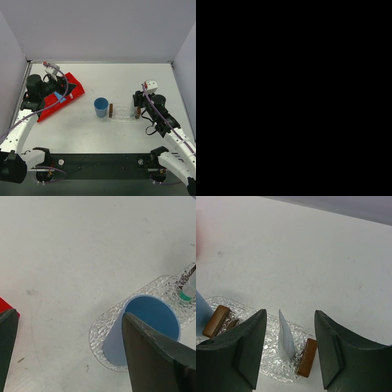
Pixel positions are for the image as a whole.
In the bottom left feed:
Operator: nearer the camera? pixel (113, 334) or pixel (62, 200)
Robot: pixel (113, 334)
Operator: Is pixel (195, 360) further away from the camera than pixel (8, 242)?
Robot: no
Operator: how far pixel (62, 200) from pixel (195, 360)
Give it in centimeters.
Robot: 59.5
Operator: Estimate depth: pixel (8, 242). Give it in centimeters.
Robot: 49.3
